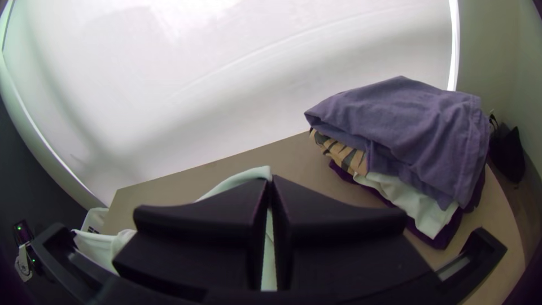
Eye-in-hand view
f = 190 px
distance from camera to the spot at 134,69?
Maybe 0.405 metres.
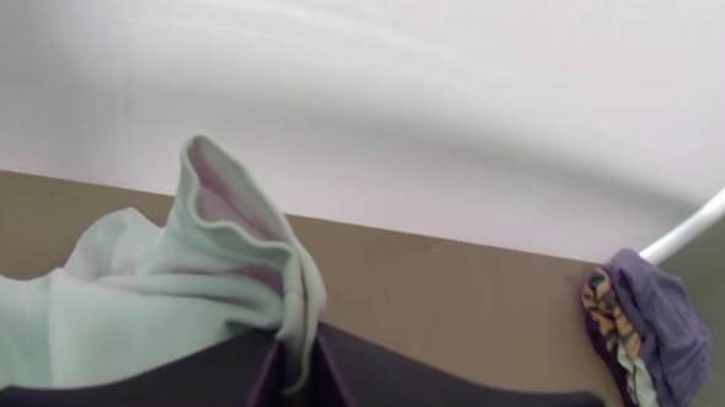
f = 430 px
distance from camera to the spot at 323,204?
Maybe 0.588 metres.
